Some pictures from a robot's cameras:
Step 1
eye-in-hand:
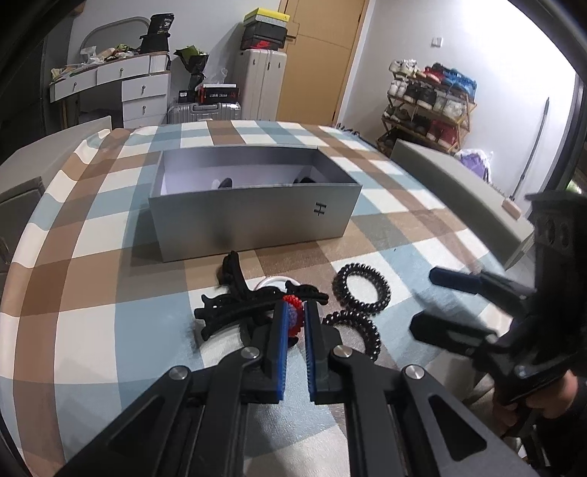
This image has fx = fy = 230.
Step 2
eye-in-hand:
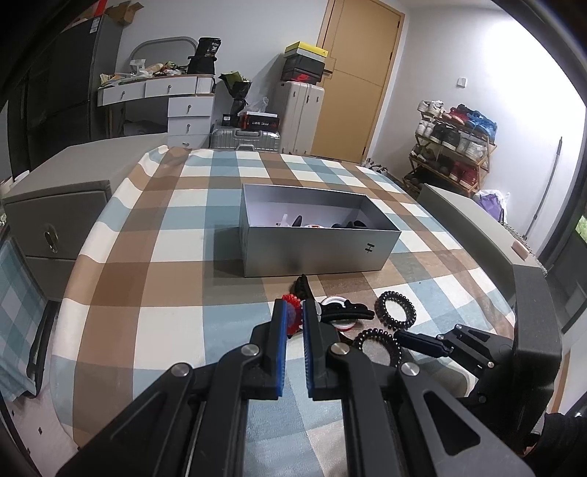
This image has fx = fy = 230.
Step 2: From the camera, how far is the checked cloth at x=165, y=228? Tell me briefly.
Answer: It's about 26.8 cm away.
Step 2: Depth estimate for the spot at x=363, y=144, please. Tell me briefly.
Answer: That's 234.3 cm.
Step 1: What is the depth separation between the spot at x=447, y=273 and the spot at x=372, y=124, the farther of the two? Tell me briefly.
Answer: Close to 180.6 cm.
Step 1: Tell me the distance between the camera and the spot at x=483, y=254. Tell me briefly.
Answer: Looks like 29.3 cm.
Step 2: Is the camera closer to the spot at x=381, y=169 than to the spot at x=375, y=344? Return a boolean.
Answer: false
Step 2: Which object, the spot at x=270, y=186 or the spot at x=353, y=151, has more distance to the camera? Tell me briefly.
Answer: The spot at x=353, y=151 is deeper.
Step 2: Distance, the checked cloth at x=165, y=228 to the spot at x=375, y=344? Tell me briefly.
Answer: I get 28.9 cm.
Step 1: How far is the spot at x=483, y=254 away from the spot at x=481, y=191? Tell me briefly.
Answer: My estimate is 24.3 cm.
